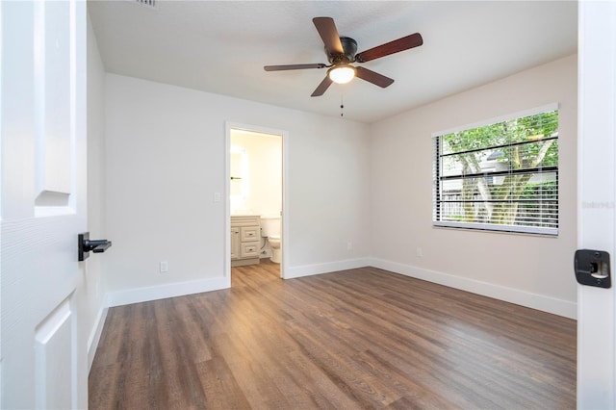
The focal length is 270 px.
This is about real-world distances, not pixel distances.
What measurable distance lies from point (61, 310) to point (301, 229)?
141 inches

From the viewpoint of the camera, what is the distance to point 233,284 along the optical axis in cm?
370

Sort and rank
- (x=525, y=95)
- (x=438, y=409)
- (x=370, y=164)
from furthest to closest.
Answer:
1. (x=370, y=164)
2. (x=525, y=95)
3. (x=438, y=409)

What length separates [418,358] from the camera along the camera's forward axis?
191 cm

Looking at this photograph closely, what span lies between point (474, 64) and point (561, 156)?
4.03 feet

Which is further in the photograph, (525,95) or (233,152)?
(233,152)

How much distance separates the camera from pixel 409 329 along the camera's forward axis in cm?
234

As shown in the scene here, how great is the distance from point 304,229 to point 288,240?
0.33 meters

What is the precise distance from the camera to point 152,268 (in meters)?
3.11

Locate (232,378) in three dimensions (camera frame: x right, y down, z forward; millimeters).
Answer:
(-474, 1091, 1704)

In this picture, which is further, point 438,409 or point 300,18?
point 300,18

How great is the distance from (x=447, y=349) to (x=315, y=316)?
1.15m

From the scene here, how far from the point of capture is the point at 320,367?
1814 mm

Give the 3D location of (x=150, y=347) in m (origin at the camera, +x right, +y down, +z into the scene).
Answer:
(-1.20, 1.09, 2.07)

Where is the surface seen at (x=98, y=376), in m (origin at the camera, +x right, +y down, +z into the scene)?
(-1.32, 1.09, 1.72)

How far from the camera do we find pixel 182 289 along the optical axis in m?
3.26

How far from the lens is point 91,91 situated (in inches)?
81.9

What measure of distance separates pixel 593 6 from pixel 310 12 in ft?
6.05

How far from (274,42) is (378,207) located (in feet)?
10.2

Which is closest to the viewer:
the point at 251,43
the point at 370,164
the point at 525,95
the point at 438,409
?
the point at 438,409

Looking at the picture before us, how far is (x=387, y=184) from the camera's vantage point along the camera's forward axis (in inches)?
177

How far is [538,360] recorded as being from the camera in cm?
188

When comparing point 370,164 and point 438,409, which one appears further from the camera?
point 370,164
